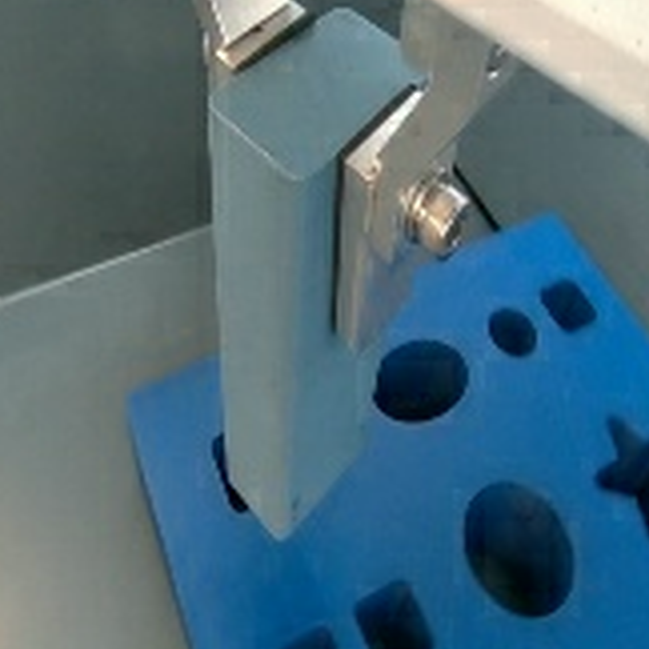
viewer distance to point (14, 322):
33.0 centimetres
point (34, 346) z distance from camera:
32.3 centimetres
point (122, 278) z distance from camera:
35.4 centimetres
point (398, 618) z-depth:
24.0 centimetres
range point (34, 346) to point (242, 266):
23.3 centimetres
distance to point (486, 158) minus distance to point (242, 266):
27.2 centimetres
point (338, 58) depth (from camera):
13.2 centimetres
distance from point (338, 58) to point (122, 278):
25.2 centimetres
